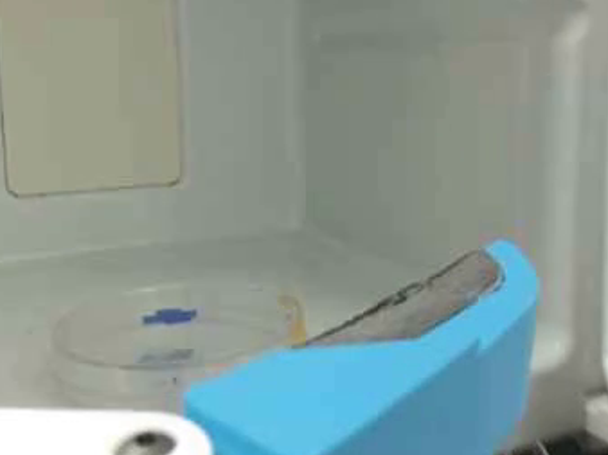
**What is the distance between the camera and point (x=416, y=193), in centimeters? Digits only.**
42.4

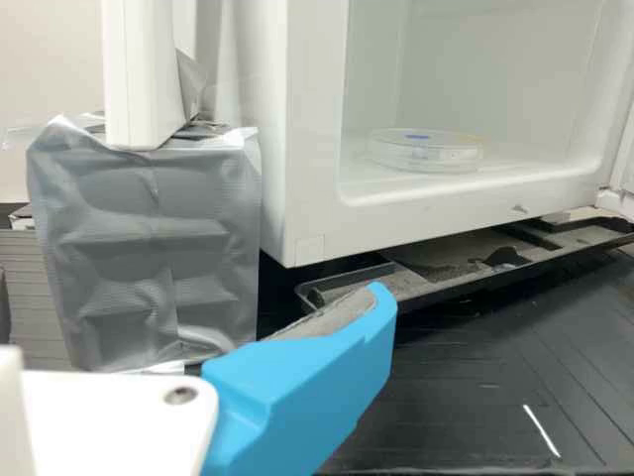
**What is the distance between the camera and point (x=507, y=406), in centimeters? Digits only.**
20.7

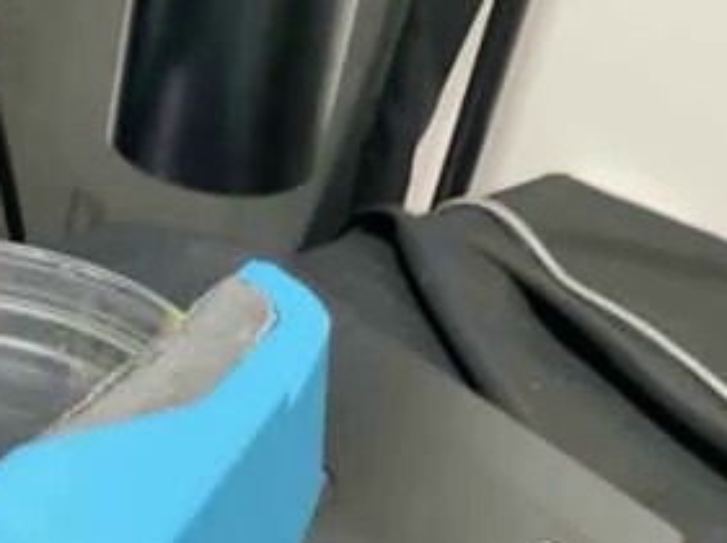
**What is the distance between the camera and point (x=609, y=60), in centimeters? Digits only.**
97.4

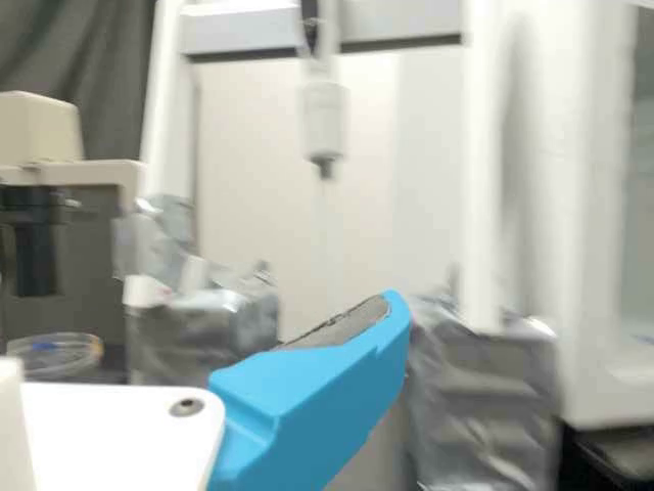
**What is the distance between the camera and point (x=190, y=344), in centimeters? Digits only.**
34.7

